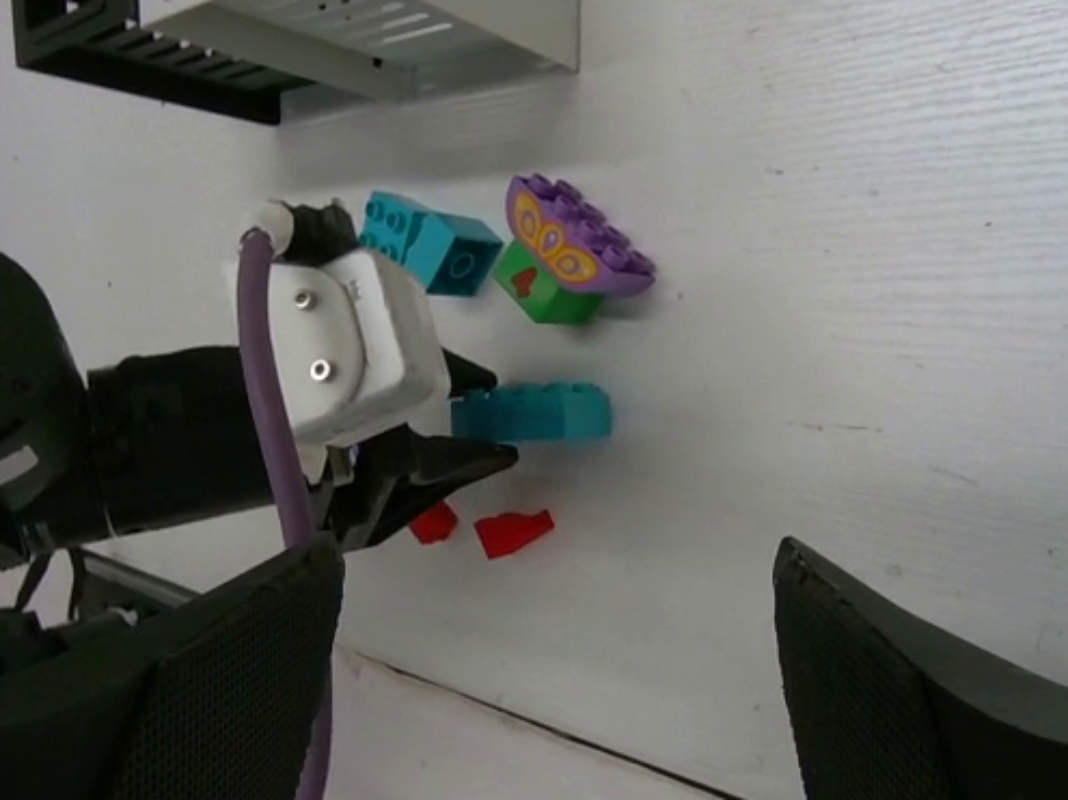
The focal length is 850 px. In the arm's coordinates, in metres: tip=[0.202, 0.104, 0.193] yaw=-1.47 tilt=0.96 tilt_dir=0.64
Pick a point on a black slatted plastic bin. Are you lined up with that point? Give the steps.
Black slatted plastic bin: at (80, 33)
Going straight down, the gripper lands at: (883, 462)
Offset right in the image ≈ -0.283 m
Offset up in the image ≈ 0.165 m
Image right, in the arm's axes = (cos(yaw), sin(yaw)) = (cos(-1.47), sin(-1.47)) = (0.101, -0.995)
Image up, in the arm's axes = (-sin(yaw), cos(yaw)) = (0.995, 0.101)
Move = offset right * image right + offset up * image up = -0.283 * (0.101, -0.995) + 0.165 * (0.995, 0.101) = (0.136, 0.298) m
Target = tip + move = (0.202, 0.104) + (0.136, 0.298) = (0.338, 0.402) m
Length of the move = sqrt(0.136^2 + 0.298^2) = 0.328 m
Lined up (within 0.02 m)? 0.328 >= 0.02, so no
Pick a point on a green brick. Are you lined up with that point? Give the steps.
Green brick: at (544, 302)
Going straight down, the gripper lands at: (883, 462)
Offset right in the image ≈ -0.125 m
Offset up in the image ≈ 0.058 m
Image right, in the arm's axes = (cos(yaw), sin(yaw)) = (cos(-1.47), sin(-1.47)) = (0.101, -0.995)
Image up, in the arm's axes = (-sin(yaw), cos(yaw)) = (0.995, 0.101)
Move = offset right * image right + offset up * image up = -0.125 * (0.101, -0.995) + 0.058 * (0.995, 0.101) = (0.045, 0.130) m
Target = tip + move = (0.202, 0.104) + (0.045, 0.130) = (0.247, 0.234) m
Length of the move = sqrt(0.045^2 + 0.130^2) = 0.138 m
Lined up (within 0.02 m)? 0.138 >= 0.02, so no
